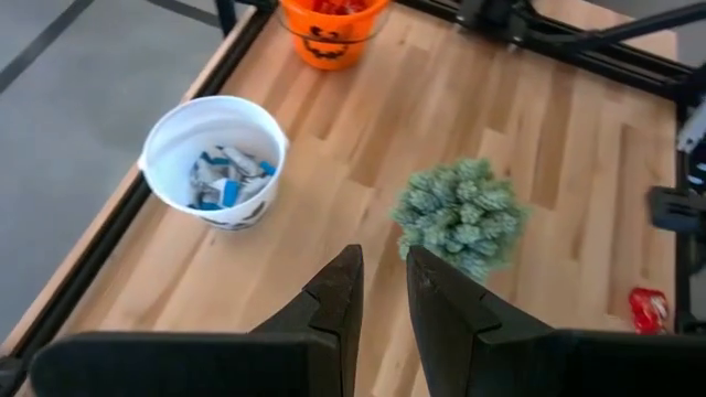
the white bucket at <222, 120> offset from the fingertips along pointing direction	34.8 cm
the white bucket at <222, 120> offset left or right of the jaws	17.5 cm to the left
